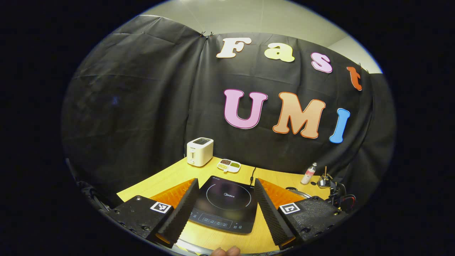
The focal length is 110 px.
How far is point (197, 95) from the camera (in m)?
0.852
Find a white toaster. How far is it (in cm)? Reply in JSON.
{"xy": [199, 147], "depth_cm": 66.3}
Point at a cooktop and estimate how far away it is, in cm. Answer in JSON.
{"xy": [225, 208], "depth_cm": 32.3}
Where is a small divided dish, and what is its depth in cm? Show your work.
Position in the image: (228, 165)
Opposite edges: (217, 163), (239, 169)
Size in pixels = sqrt((239 - 217)^2 + (169 - 163)^2) = 23 px
Actual size: about 15.5 cm
Depth = focal length * actual size / size in pixels = 110 * 15.5 / 23 = 74.1 cm
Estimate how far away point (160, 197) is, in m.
0.080
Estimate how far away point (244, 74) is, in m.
0.718
